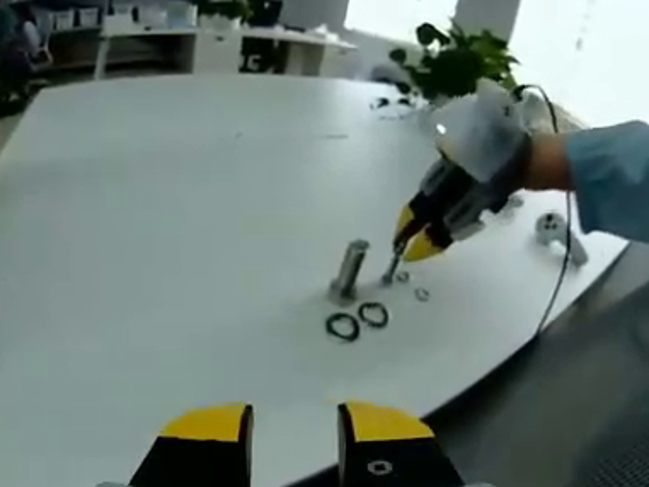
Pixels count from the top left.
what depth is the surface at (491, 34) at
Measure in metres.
About 0.887 metres.
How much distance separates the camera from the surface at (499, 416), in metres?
About 0.306 metres.
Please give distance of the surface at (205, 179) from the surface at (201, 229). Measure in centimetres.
About 13.0 centimetres.
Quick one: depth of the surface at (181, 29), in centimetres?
About 242.5 centimetres.
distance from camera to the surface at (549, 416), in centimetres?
About 31.1 centimetres.
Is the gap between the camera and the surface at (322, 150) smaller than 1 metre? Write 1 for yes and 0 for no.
1
